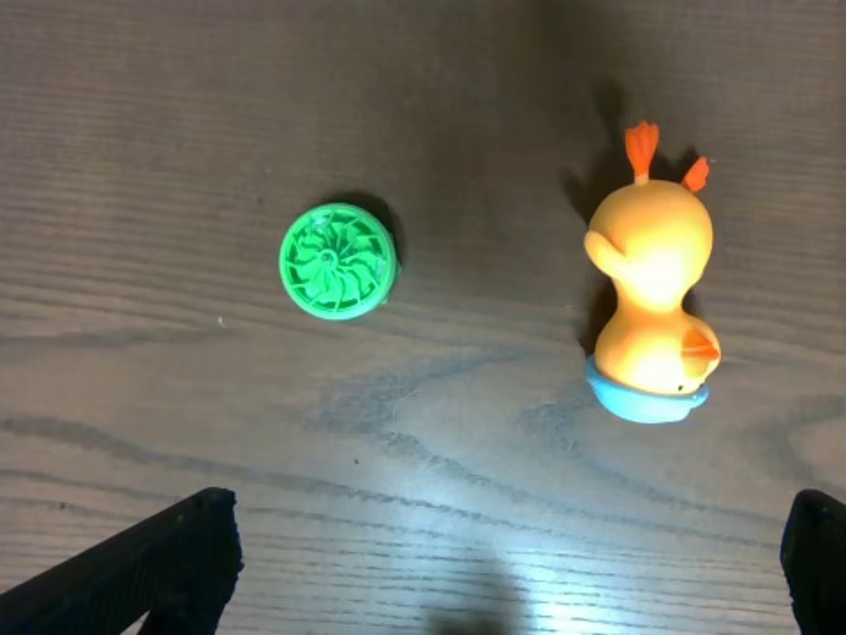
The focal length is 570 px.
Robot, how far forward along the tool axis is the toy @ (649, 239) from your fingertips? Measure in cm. 15.3 cm
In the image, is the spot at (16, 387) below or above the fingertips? above
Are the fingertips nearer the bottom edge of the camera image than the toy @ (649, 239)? yes
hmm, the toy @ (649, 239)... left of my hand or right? right
